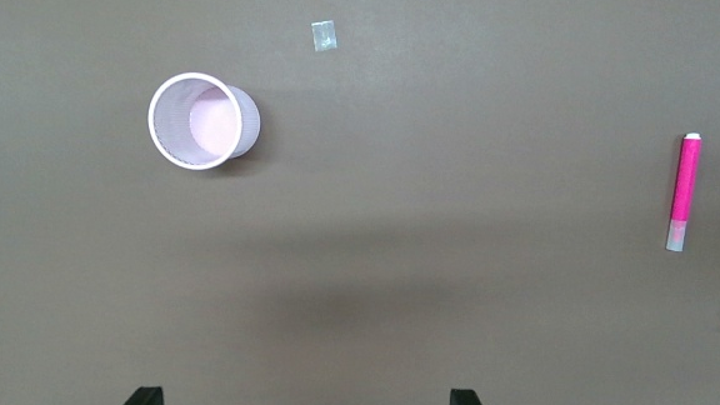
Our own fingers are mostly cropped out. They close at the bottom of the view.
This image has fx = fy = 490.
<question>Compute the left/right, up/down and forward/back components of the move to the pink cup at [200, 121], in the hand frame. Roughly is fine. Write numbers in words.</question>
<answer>Left by one hundred forty-four millimetres, up by one hundred thirty-four millimetres, forward by three hundred eighty-eight millimetres</answer>
